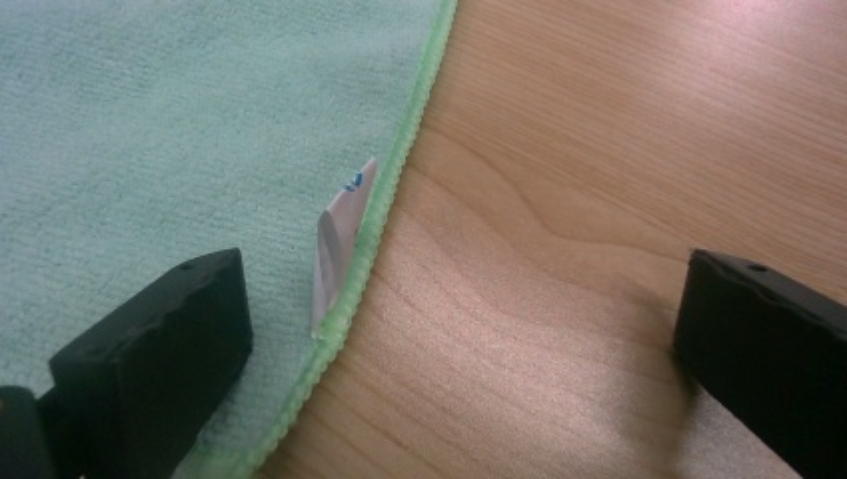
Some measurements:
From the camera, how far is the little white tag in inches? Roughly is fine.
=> 4 inches.
